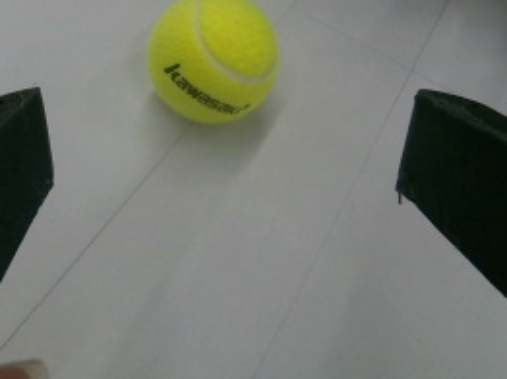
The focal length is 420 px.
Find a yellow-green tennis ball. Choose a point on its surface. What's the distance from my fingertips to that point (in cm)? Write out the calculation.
Where the fingertips would meet: pixel (217, 129), depth ≈ 10.8 cm
Yellow-green tennis ball: pixel (211, 43), depth ≈ 18.8 cm
Ahead = object depth − fingertip depth = 18.8 − 10.8 = 8.0 cm
Right of the fingertips ≈ 0.1 cm
Down from the fingertips ≈ -4.2 cm
Straight-line distance = √(ahead² + right² + down²) = √(8.0² + 0.1² + (-4.2)²) = 9.0 cm
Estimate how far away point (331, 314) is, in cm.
19.2
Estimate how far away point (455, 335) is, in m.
0.194
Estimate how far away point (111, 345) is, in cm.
17.4
